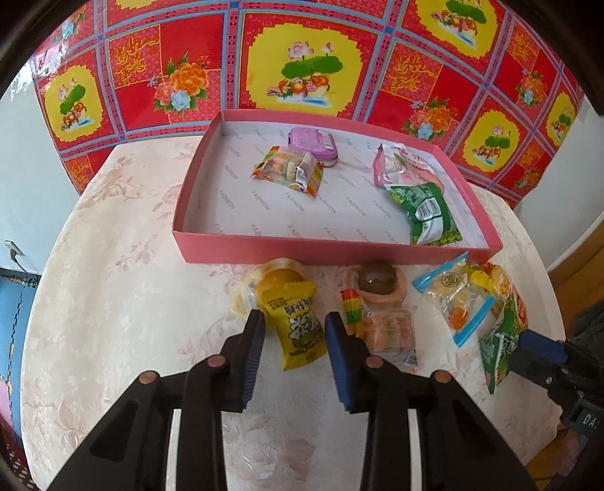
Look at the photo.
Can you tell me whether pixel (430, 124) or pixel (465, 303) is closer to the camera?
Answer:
pixel (465, 303)
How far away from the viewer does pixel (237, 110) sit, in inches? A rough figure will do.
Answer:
roughly 8 in
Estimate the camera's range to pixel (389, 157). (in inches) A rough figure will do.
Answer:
roughly 8 in
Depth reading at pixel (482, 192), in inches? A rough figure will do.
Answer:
roughly 11 in
